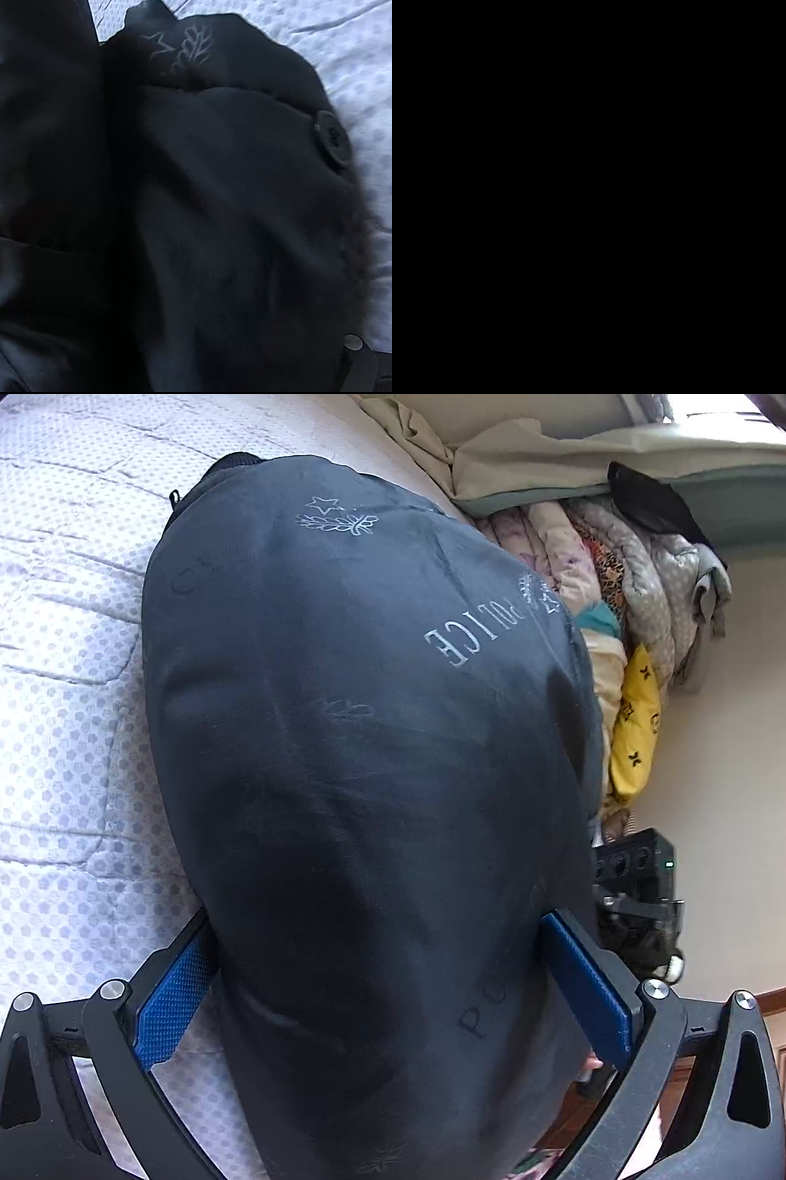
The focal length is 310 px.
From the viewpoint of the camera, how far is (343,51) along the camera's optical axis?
0.085 meters

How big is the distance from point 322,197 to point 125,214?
0.047 m

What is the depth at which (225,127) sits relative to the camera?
69 mm

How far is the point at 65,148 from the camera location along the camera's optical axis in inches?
2.46

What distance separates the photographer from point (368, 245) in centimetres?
7.6

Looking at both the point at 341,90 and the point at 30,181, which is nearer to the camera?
the point at 30,181

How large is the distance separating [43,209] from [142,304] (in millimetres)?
31

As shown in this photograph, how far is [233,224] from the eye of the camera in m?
0.064

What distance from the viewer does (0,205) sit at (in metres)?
0.058

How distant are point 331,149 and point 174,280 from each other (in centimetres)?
4.9

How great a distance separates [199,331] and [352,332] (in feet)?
0.166

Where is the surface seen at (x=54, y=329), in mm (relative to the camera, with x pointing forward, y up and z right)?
(62, -32, -32)

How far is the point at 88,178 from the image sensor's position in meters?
0.066

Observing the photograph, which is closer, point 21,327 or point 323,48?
point 21,327

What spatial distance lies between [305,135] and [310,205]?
1.7 centimetres

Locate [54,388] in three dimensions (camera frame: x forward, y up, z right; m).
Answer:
(0.056, -0.045, -0.030)

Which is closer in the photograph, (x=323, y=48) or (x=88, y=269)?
(x=88, y=269)

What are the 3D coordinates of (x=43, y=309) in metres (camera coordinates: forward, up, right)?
(0.061, -0.027, -0.034)

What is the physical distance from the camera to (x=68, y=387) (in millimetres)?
57

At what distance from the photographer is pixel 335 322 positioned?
6.4 cm

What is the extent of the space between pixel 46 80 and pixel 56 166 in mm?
21
